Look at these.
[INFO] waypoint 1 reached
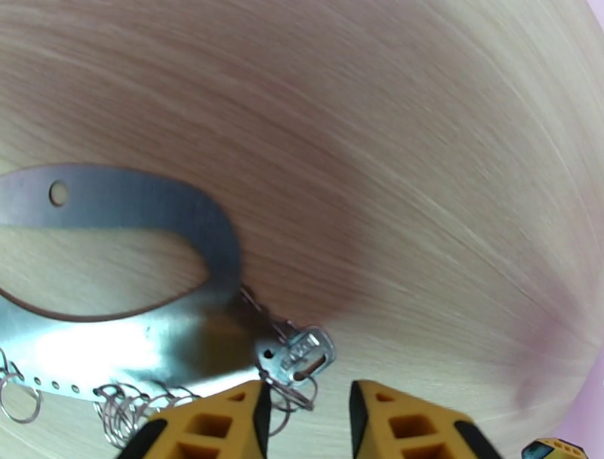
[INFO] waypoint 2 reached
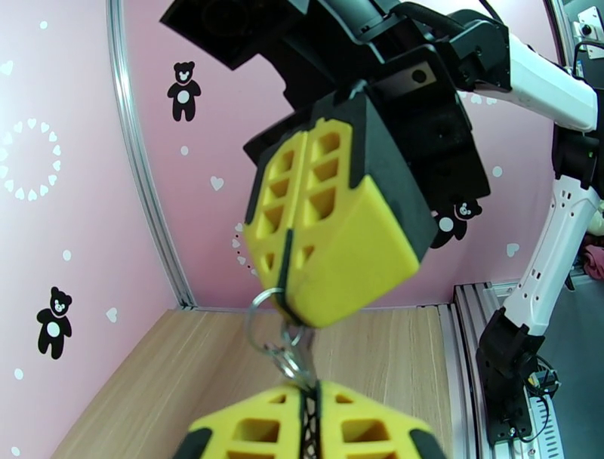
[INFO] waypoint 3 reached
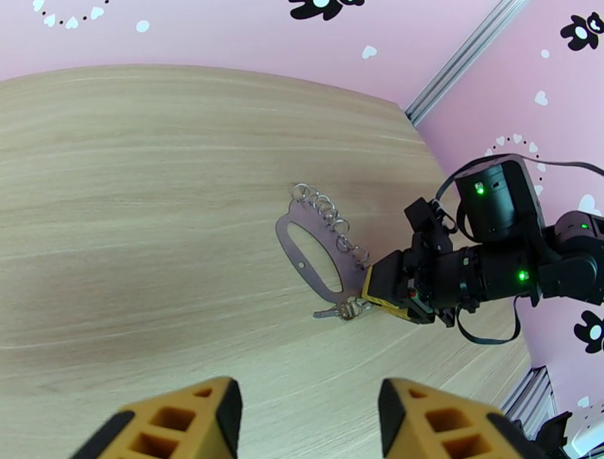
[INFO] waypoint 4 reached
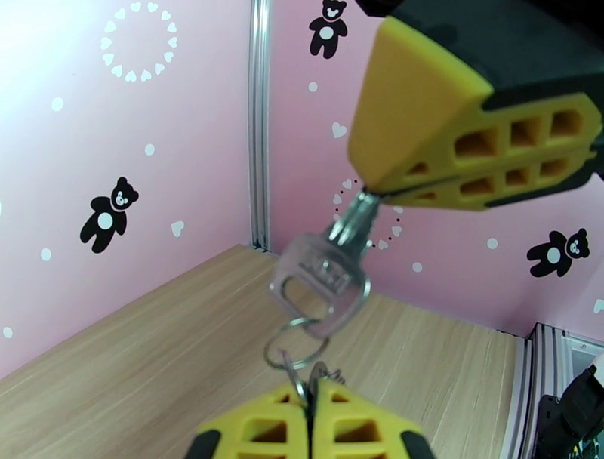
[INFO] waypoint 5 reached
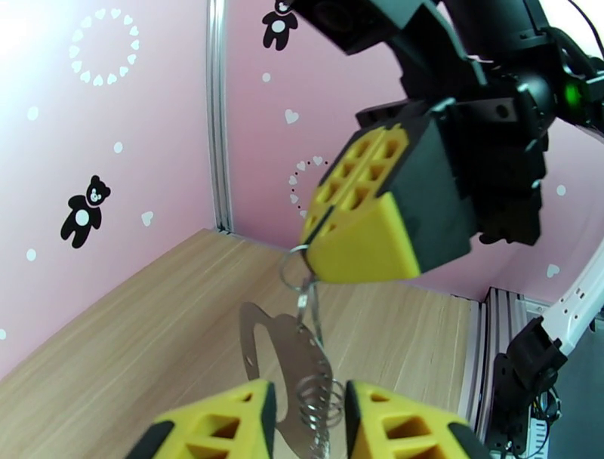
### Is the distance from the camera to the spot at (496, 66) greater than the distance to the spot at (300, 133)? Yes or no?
no

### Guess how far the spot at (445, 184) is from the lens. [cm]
about 10.9 cm

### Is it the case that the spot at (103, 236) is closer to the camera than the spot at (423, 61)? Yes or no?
no

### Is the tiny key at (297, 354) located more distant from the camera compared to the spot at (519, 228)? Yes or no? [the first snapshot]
no

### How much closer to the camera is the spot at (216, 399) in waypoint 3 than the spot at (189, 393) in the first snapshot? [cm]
2.5 cm

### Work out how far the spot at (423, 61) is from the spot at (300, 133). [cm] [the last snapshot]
about 60.1 cm

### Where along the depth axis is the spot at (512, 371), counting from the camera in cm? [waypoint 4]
about 40.3 cm

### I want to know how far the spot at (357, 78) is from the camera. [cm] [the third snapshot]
about 63.9 cm

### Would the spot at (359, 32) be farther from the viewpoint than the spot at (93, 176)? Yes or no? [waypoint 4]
yes

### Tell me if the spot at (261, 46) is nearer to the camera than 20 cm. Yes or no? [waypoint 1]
yes

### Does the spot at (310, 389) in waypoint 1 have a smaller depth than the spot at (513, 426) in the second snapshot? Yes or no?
yes

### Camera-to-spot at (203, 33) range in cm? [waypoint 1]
about 7.8 cm

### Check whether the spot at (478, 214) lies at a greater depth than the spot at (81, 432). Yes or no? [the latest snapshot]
no

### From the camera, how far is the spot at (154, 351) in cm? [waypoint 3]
about 23.5 cm

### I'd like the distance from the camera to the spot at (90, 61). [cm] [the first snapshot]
about 6.8 cm

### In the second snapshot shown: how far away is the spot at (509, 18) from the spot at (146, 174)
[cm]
about 92.7 cm

